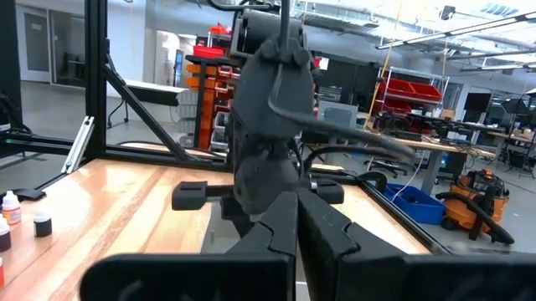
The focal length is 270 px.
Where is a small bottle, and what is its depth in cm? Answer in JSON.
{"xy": [10, 205], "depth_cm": 38.2}
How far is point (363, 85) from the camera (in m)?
4.684
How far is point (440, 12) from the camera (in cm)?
437.6
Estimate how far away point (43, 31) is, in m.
4.365
